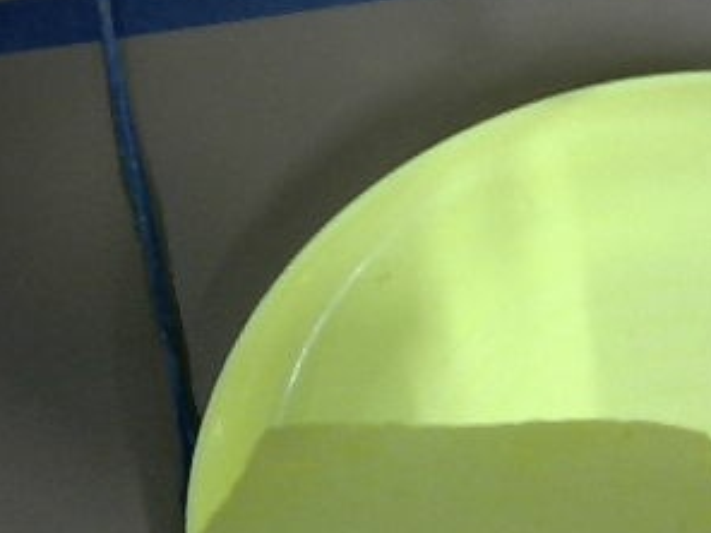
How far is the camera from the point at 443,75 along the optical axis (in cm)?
21.2

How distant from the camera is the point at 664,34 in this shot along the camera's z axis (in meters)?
0.205

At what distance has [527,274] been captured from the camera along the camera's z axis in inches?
8.66

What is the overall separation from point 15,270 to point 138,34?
5.6 centimetres

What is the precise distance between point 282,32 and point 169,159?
3.5cm

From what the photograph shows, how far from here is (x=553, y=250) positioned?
8.57 inches

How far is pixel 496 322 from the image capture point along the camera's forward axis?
224mm

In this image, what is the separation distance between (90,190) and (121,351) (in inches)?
1.38

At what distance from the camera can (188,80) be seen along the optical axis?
218mm

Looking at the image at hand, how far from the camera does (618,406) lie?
0.226 meters

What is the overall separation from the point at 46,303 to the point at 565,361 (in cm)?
10.8

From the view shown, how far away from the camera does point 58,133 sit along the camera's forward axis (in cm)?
22.4

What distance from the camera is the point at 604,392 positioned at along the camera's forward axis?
0.226 meters

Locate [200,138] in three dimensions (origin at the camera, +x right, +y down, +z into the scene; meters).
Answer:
(-0.031, -0.026, 0.221)

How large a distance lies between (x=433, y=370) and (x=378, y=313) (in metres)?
0.017

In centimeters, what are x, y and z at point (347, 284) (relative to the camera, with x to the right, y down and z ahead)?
(-0.2, 0.4, 22.4)

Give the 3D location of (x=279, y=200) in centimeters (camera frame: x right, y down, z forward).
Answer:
(-1.5, -1.3, 22.3)

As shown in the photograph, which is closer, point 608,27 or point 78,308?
point 608,27

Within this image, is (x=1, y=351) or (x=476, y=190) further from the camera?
(x=1, y=351)

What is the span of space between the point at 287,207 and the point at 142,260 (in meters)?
0.032
